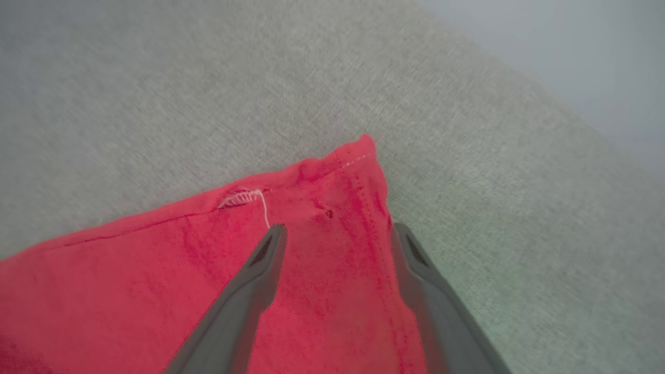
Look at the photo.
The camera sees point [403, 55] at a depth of 15.9 cm.
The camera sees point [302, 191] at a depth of 13.9 cm.
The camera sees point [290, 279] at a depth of 13.4 cm.
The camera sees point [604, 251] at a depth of 14.2 cm.
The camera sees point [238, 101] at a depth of 15.0 cm.
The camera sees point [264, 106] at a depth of 15.0 cm.
